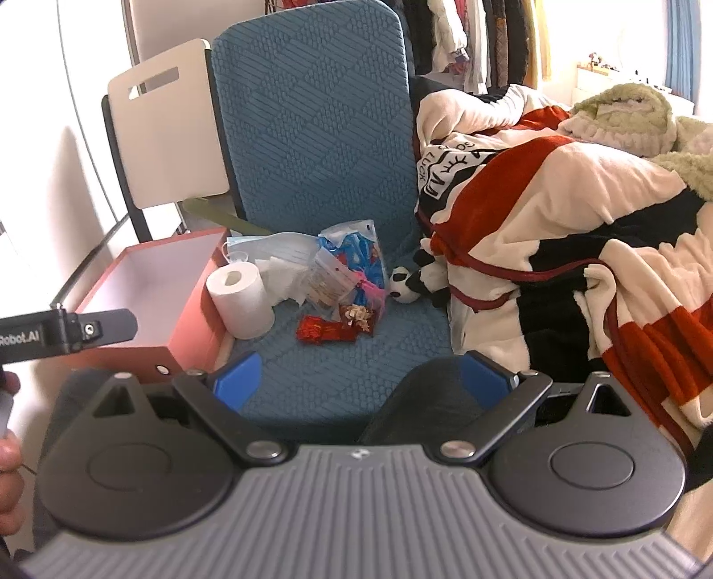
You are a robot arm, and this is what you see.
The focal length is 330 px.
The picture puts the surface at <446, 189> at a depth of 53 cm.
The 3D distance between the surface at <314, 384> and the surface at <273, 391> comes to 6 cm.
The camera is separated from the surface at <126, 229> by 83 cm.
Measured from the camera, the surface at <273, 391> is 47 cm away.
